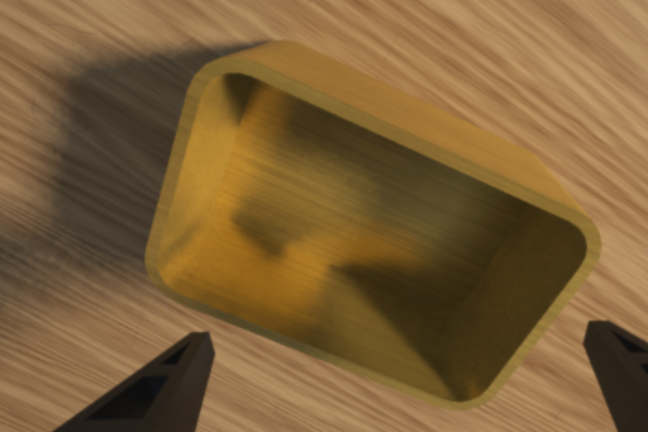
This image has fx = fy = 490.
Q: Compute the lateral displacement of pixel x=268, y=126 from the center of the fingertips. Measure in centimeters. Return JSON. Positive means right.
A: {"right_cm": -3.8}
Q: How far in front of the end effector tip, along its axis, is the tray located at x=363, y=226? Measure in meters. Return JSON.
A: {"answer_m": 0.065}
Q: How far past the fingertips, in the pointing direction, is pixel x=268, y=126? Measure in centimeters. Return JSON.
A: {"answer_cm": 7.1}
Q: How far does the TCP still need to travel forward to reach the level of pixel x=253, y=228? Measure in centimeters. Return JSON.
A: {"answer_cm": 6.8}
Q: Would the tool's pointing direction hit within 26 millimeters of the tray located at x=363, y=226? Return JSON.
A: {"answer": true}
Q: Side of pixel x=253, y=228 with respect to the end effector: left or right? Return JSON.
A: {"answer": "left"}
